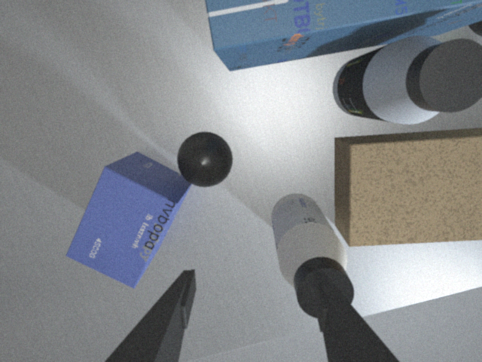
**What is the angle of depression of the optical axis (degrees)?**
about 76°

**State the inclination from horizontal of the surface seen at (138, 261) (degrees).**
about 0°

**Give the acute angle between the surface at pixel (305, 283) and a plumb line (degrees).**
about 89°

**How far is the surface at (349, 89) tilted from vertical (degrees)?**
about 0°

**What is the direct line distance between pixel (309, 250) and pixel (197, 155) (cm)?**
about 10.1 cm

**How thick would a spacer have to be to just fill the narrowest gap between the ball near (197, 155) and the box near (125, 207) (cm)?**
about 0.4 cm

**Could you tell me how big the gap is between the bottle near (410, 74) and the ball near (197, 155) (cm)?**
about 8.9 cm

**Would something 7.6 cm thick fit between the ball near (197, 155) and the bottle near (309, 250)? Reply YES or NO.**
NO

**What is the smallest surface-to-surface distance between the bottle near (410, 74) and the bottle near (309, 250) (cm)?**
about 7.4 cm

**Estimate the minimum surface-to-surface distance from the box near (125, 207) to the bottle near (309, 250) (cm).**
about 7.2 cm

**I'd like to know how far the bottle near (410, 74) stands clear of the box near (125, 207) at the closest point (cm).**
about 13.2 cm

